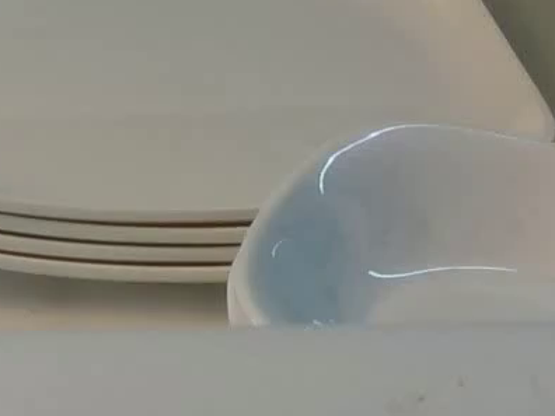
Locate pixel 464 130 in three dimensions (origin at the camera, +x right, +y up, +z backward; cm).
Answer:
(4.6, 1.9, -32.8)

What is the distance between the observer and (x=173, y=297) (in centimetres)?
38.6

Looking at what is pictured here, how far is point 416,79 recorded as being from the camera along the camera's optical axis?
1.522ft

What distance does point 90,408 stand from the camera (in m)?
0.142

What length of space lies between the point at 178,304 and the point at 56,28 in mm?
143

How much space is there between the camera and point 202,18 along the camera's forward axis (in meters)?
0.495

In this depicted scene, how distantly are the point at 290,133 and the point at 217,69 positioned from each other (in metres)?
0.049

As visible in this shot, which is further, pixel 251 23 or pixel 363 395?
pixel 251 23

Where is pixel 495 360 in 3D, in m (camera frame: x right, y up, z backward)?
(0.025, -0.018, -0.154)

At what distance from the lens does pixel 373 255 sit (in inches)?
11.95

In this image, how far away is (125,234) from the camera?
0.363 meters

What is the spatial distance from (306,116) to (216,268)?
0.294 ft

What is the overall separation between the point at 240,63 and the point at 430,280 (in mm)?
186

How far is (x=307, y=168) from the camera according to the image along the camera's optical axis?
11.77 inches

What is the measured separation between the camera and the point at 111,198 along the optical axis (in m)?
0.386

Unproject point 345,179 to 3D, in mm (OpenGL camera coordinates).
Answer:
(16, 7, -308)

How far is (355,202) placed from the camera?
0.308m

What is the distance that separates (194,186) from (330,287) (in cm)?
12.3

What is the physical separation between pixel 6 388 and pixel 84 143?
27.4cm
